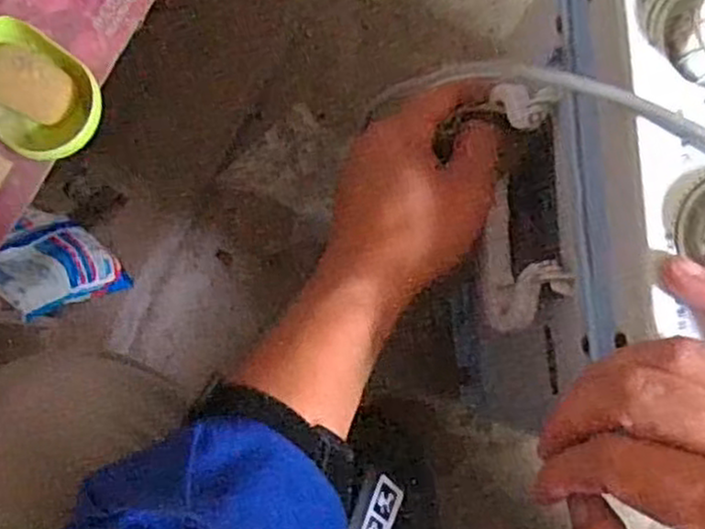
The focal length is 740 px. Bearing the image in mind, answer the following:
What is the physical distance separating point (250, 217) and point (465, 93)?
0.41m

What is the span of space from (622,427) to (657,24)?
0.17 metres

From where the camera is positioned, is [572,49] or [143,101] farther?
[143,101]

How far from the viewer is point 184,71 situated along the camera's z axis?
752 millimetres

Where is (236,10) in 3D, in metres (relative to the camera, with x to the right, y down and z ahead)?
(-0.123, -0.261, 0.764)

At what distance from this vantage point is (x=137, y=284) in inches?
29.39

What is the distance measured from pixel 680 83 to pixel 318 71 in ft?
1.74

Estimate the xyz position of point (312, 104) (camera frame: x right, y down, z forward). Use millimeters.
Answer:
(-49, -172, 812)

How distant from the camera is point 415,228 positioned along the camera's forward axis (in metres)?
0.38

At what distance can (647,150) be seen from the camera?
32.1 cm

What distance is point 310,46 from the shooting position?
31.67 inches

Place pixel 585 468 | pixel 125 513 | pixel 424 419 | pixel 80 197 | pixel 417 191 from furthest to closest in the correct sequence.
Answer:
1. pixel 424 419
2. pixel 80 197
3. pixel 417 191
4. pixel 585 468
5. pixel 125 513

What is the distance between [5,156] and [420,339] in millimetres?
460

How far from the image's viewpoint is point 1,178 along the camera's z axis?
481 millimetres

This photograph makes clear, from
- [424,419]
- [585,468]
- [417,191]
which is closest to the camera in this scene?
[585,468]

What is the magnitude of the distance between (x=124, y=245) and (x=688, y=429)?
580 millimetres

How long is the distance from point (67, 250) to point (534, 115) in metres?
0.42

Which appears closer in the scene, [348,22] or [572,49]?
[572,49]

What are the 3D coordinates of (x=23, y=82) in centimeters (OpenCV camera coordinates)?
(-23.1, -12.8, 49.2)

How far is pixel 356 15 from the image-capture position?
83.4cm

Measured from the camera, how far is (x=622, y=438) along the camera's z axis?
0.955 feet

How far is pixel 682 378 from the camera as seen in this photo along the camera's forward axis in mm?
287

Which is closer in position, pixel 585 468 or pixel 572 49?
pixel 585 468
